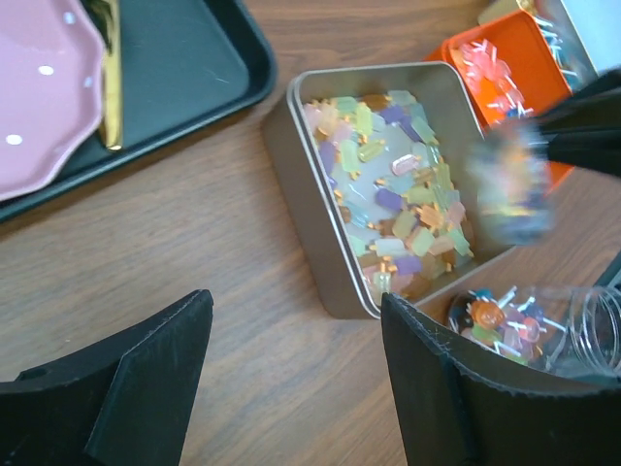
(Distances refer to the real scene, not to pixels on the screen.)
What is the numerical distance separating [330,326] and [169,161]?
17.1 cm

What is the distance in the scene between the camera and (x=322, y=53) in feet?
1.143

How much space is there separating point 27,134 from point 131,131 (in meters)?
0.057

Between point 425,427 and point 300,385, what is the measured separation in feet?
0.652

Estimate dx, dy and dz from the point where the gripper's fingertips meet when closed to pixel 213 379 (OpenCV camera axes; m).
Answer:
(-0.060, 0.070, 0.101)

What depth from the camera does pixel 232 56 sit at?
300mm

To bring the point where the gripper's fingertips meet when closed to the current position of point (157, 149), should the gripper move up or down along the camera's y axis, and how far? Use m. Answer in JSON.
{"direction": "up", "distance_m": 0.079}

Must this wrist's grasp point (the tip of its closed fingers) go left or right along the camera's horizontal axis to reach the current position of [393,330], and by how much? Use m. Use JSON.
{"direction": "right", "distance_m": 0.034}

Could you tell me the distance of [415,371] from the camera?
0.331 feet

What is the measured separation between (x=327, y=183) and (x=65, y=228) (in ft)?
0.536

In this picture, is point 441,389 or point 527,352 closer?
point 441,389

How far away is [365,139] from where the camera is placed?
0.343 m

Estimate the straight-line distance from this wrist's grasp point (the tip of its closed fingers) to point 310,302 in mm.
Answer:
148

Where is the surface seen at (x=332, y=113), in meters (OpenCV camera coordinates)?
(0.013, -0.107, 0.328)

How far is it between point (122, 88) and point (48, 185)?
8.8 centimetres

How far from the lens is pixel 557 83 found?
17.70 inches

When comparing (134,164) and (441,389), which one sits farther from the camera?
(134,164)

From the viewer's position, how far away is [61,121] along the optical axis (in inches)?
8.79

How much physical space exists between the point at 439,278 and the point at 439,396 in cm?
26.3

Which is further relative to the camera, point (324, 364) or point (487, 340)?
point (487, 340)

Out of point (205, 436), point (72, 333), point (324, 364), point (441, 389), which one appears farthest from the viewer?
point (324, 364)

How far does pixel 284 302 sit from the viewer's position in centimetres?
28.3

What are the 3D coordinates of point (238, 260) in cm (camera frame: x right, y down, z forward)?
(-5.6, 1.8, 27.2)

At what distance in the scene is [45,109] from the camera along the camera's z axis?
221mm

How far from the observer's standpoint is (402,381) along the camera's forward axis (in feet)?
0.377

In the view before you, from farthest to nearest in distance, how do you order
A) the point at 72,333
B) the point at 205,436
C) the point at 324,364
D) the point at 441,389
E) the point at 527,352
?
the point at 527,352, the point at 324,364, the point at 205,436, the point at 72,333, the point at 441,389

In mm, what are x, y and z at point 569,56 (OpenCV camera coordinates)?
(354, -252, 525)
